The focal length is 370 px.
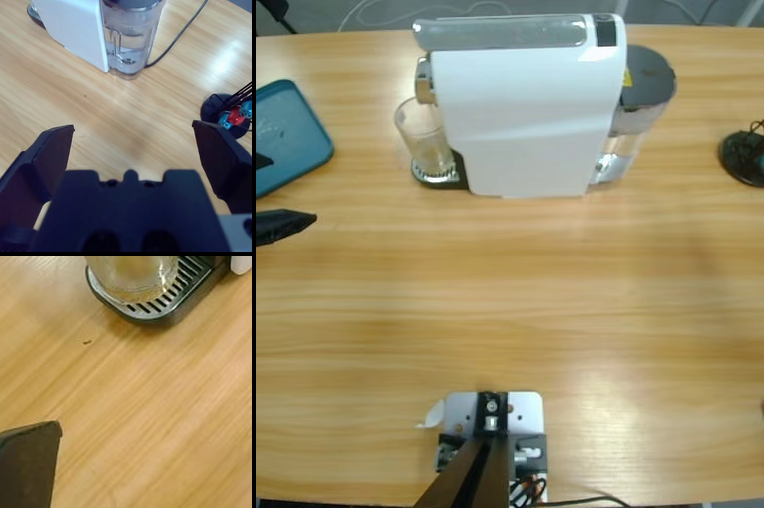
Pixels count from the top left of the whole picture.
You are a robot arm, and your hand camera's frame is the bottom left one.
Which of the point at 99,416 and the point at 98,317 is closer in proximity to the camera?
the point at 99,416

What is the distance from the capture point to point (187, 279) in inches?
11.91

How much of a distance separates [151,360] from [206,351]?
0.148 feet

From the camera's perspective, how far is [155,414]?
0.948 ft

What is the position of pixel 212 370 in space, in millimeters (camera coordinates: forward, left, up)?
(295, -68, 10)

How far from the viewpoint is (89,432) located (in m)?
0.293

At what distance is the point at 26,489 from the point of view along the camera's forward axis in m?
0.102

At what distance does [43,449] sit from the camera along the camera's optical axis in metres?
0.114

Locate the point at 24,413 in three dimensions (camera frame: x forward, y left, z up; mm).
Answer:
(308, 77, -26)

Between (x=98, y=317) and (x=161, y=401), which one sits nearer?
(x=161, y=401)

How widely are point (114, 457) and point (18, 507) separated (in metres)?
0.187

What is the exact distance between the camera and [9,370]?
32.6 centimetres

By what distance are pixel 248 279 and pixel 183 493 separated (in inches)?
7.54

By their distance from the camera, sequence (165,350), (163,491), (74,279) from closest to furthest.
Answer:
(163,491)
(165,350)
(74,279)

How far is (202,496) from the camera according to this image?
257 millimetres

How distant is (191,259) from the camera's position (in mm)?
307

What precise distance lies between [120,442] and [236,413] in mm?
92

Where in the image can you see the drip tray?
[160,312]
